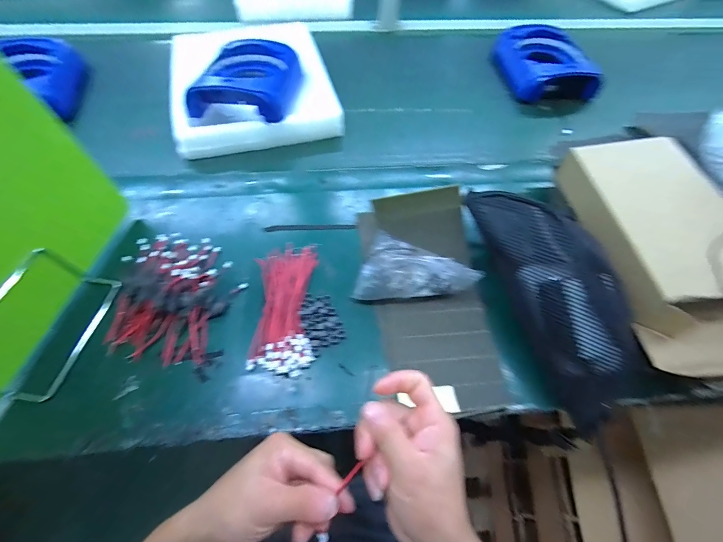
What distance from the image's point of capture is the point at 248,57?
22.52 inches

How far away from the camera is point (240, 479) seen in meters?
0.239

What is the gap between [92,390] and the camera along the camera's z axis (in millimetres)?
333

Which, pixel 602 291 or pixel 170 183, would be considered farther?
pixel 170 183

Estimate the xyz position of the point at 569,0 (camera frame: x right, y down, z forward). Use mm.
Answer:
(608, -790, 899)

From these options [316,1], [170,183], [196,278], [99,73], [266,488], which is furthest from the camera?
[316,1]

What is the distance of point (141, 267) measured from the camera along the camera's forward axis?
40.3 cm

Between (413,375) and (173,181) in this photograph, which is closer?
(413,375)

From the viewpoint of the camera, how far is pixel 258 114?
0.509 meters

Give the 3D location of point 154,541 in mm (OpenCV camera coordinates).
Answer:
(-156, 204, 232)

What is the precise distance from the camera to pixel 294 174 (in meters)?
0.525

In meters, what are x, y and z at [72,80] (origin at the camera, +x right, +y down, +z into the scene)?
(-0.542, -0.357, 0.577)

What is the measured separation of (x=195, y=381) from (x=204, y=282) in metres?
0.125

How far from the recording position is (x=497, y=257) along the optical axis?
0.400 metres

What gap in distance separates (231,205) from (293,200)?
3.68 inches

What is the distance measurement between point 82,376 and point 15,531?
83.6 cm

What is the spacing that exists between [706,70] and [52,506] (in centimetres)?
194.2

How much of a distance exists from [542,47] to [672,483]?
49.80 inches

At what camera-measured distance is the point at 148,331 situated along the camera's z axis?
36.5 centimetres

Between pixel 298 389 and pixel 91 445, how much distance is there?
20.6 cm

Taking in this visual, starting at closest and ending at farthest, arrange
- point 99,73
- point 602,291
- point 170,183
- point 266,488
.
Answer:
1. point 266,488
2. point 602,291
3. point 170,183
4. point 99,73

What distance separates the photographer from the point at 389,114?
0.632 meters
